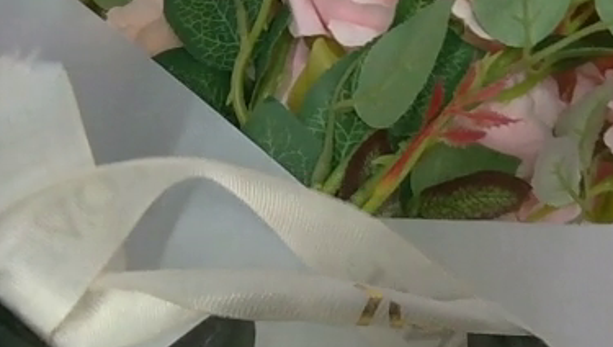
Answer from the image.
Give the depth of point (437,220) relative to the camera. About 191 mm
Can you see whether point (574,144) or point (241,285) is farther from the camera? Point (574,144)
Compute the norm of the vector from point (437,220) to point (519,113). About 45 mm
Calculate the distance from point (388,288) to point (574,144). About 81 mm
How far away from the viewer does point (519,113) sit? About 209 mm
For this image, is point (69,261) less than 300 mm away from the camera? Yep
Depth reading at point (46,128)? About 147 mm
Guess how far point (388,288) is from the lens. About 156 mm
